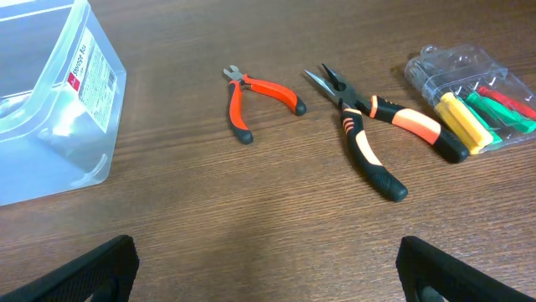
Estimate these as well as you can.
range to the container at <482, 101> from gripper tips: 0.245 metres
forward gripper travel left to the white label at <92, 80>: 0.181 metres
jaw alignment to the white label at <92, 80>: left: 0.162 metres, up: 0.026 metres
